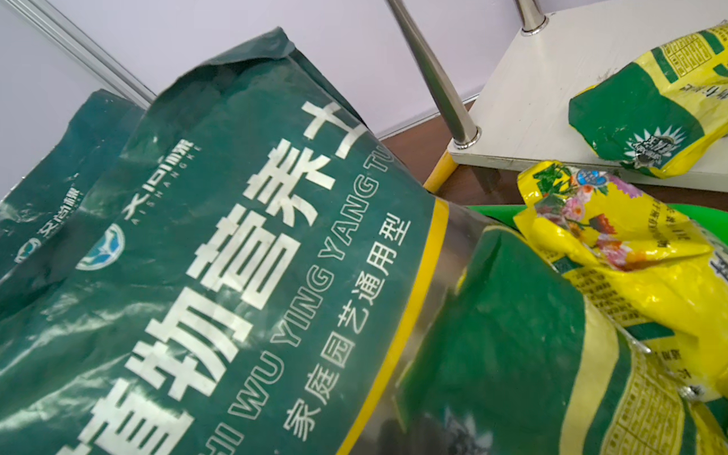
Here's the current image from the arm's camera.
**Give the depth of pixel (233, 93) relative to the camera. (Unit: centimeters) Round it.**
17

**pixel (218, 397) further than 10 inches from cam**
no

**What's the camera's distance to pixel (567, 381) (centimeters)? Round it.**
12

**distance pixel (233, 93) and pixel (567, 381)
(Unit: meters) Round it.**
0.16

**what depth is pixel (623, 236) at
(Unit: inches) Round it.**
6

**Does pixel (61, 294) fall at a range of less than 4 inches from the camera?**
no

